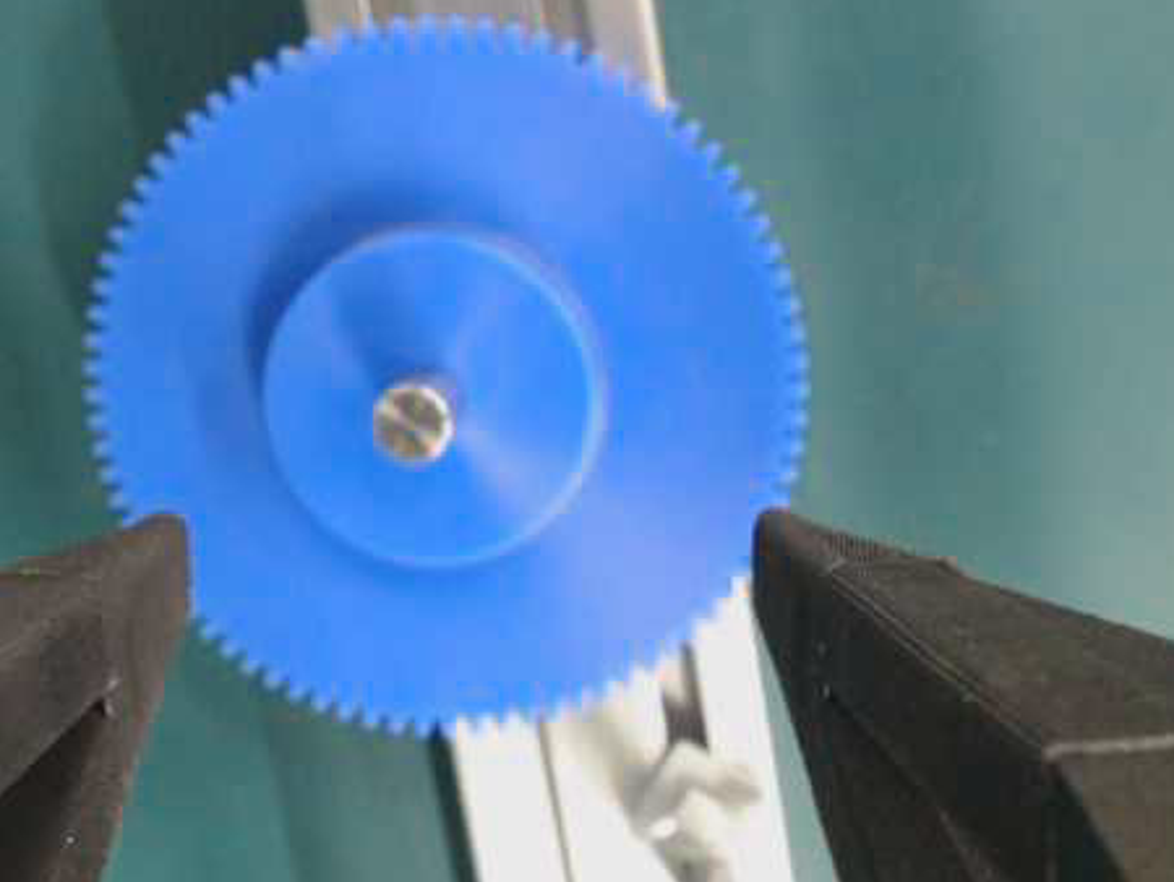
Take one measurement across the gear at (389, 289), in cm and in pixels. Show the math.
Physical size ~ 12.2 cm
Edges: (237, 78), (655, 658)
Size in the image = sqrt((655 - 237)**2 + (658 - 78)**2) = 715 px
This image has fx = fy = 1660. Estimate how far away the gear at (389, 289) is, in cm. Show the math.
Depth = focal length * physical size / size in the image = 1660 * 12.2 / 715 = 28.3 cm
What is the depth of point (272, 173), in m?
0.280
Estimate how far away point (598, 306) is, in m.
0.279
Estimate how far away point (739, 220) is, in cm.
27.4
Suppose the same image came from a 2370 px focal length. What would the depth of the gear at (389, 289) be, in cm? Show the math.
Depth = focal length * physical size / size in the image = 2370 * 12.2 / 715 = 40.4 cm
